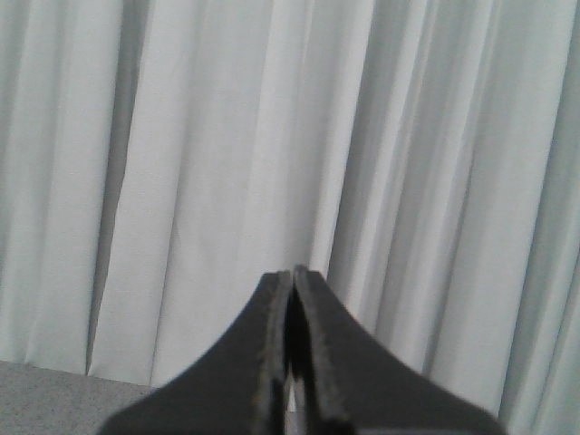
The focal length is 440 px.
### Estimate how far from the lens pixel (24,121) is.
approx. 63.3 cm

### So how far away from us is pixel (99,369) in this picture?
approx. 64.5 cm

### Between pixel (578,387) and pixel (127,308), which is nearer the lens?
pixel (127,308)

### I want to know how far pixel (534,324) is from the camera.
approx. 72.9 cm

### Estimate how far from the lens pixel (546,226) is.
approx. 74.2 cm

